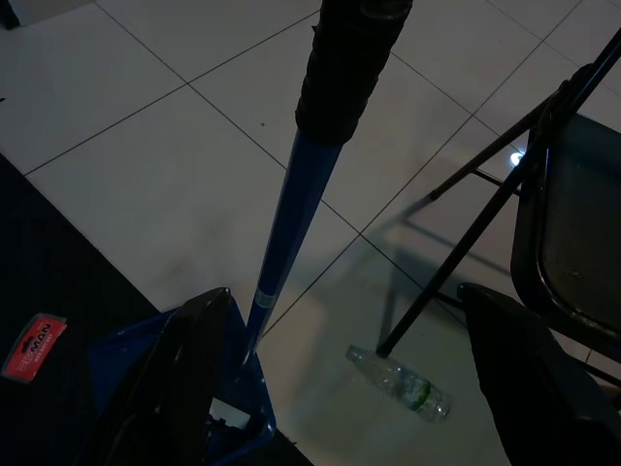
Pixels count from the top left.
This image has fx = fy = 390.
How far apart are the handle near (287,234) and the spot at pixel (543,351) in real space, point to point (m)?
approx 0.065 meters

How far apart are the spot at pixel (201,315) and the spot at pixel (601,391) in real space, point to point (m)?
approx 0.076 meters

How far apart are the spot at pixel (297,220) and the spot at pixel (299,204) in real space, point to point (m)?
approx 0.007 meters

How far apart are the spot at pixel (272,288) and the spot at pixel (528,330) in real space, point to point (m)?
approx 0.086 meters

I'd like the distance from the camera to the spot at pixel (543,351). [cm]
Close to 7.4 centimeters.

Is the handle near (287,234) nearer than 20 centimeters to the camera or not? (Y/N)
Y

